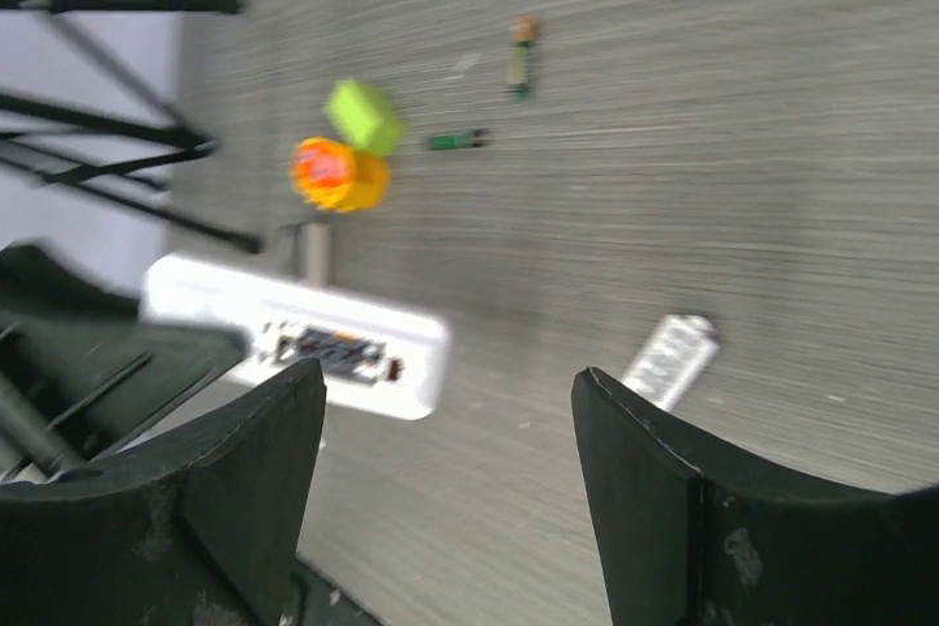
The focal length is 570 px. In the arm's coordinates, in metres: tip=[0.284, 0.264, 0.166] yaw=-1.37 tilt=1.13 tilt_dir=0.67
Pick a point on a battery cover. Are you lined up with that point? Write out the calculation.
Battery cover: at (672, 359)
Where the gripper would land, going straight down: (669, 367)
Gap right in the image ≈ 0.002 m
Gap up in the image ≈ 0.004 m
Image right, in the arm's axes = (cos(yaw), sin(yaw)) = (cos(-1.37), sin(-1.37)) = (0.199, -0.980)
Image up, in the arm's axes = (-sin(yaw), cos(yaw)) = (0.980, 0.199)
Move = gap right × image right + gap up × image up = 0.002 × (0.199, -0.980) + 0.004 × (0.980, 0.199) = (0.004, -0.001) m
Target = tip + move = (0.284, 0.264) + (0.004, -0.001) = (0.288, 0.263) m
Distance to move = √(0.004² + (-0.001)²) = 0.004 m
Lined up (within 0.02 m)? 0.004 < 0.02, so yes
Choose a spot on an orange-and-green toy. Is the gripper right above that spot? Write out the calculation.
Orange-and-green toy: at (343, 157)
Where the gripper would land, going straight down: (669, 367)
Gap right in the image ≈ -0.193 m
Gap up in the image ≈ 0.130 m
Image right, in the arm's axes = (cos(yaw), sin(yaw)) = (cos(-1.37), sin(-1.37)) = (0.199, -0.980)
Image up, in the arm's axes = (-sin(yaw), cos(yaw)) = (0.980, 0.199)
Move = gap right × image right + gap up × image up = -0.193 × (0.199, -0.980) + 0.130 × (0.980, 0.199) = (0.089, 0.215) m
Target = tip + move = (0.284, 0.264) + (0.089, 0.215) = (0.373, 0.479) m
Distance to move = √(0.089² + 0.215²) = 0.233 m
Lined up (within 0.02 m)? 0.233 ≥ 0.02, so no
